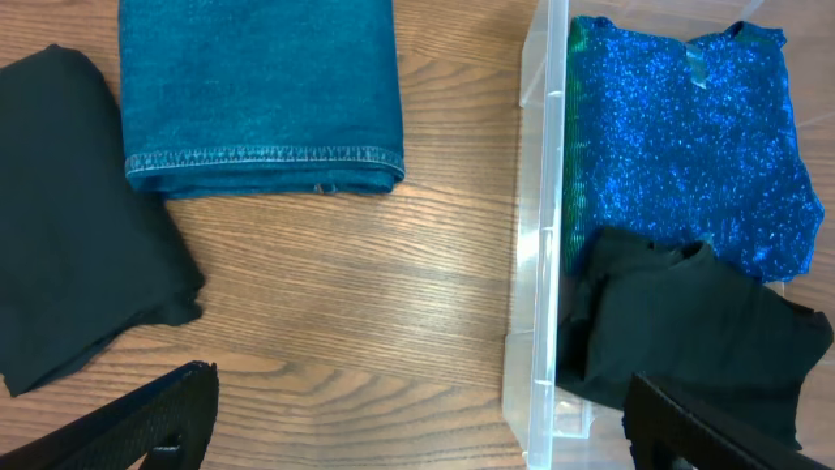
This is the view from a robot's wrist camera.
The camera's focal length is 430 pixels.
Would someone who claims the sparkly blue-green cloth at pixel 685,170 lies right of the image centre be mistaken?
No

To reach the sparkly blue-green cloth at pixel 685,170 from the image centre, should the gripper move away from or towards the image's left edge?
Away from

